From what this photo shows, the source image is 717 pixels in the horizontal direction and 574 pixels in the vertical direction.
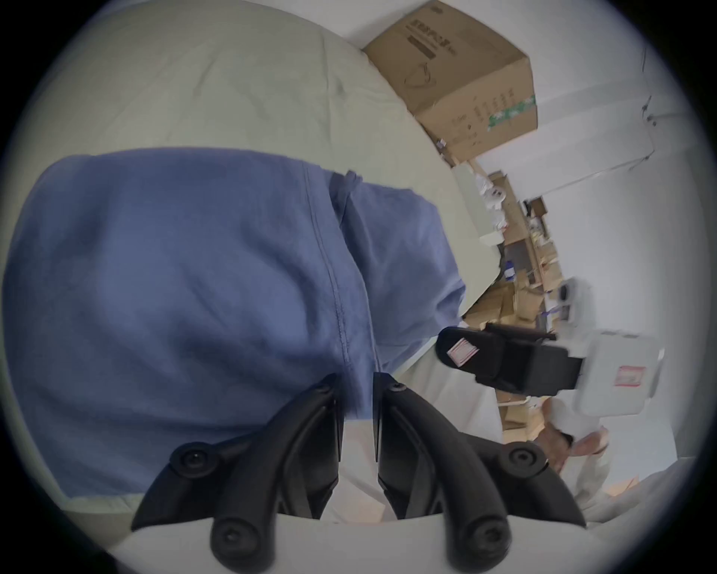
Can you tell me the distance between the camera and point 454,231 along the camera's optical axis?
0.42 metres

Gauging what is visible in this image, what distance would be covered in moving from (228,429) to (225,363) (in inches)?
1.52

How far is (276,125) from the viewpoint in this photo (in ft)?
0.50

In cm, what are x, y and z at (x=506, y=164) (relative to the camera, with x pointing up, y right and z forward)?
(146.6, 174.8, 183.4)

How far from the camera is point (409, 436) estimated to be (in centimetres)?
6.1

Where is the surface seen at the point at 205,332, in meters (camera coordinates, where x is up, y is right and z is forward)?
(-0.024, -0.081, 0.091)

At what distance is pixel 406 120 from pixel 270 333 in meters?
0.62

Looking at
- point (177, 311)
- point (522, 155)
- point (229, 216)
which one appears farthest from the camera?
point (522, 155)

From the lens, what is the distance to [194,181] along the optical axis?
0.308 ft

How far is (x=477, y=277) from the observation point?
47.3 cm

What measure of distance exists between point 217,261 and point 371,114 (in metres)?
0.38

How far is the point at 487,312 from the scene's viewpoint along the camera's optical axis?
109.6 centimetres

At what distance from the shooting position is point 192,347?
8.6 cm

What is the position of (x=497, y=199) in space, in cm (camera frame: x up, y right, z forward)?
(31.0, 48.3, 59.9)

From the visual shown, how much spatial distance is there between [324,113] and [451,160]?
696mm

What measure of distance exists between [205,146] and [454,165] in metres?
0.86

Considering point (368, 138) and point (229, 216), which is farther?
point (368, 138)

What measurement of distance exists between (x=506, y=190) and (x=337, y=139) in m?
1.68

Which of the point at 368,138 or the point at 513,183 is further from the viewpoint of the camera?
the point at 513,183

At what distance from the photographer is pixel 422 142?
48.7 centimetres

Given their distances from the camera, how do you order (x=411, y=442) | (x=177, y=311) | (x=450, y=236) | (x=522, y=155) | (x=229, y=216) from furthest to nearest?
1. (x=522, y=155)
2. (x=450, y=236)
3. (x=229, y=216)
4. (x=177, y=311)
5. (x=411, y=442)

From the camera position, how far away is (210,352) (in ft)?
0.30

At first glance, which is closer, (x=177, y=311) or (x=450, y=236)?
(x=177, y=311)
